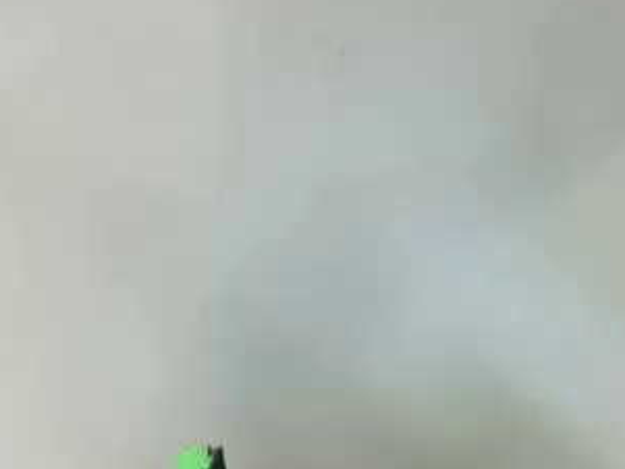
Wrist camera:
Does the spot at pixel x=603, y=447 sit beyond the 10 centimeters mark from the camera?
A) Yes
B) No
A
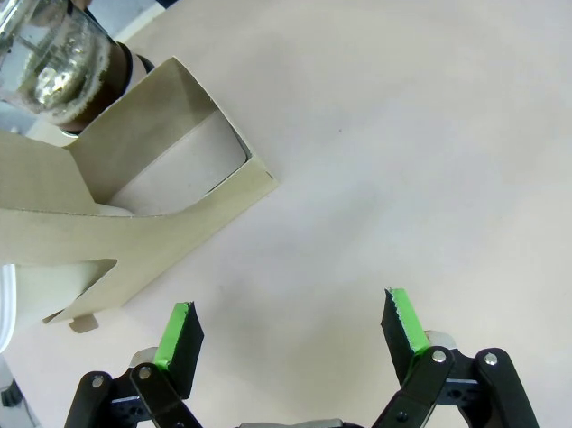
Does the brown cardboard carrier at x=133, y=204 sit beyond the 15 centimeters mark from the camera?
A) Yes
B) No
A
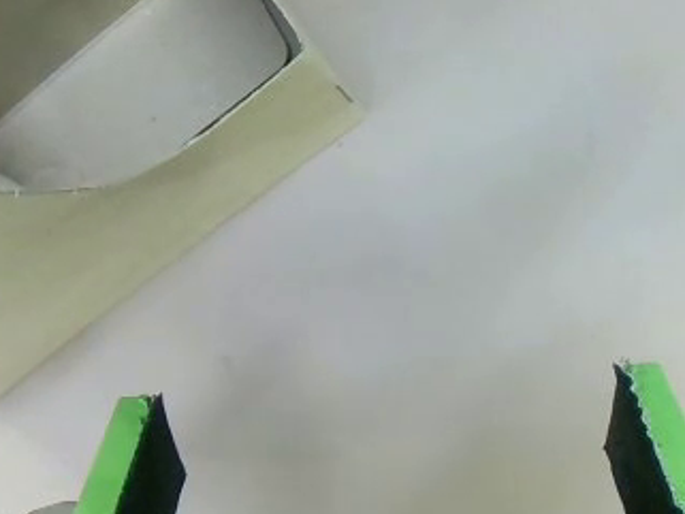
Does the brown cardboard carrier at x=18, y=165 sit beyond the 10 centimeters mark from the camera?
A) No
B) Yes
B
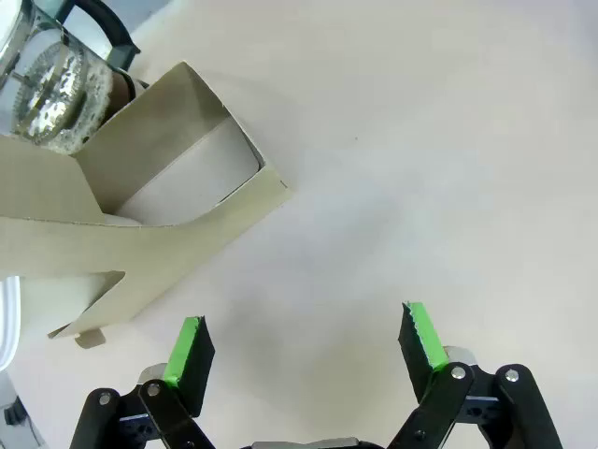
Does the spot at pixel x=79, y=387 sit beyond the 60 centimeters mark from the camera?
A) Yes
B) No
B
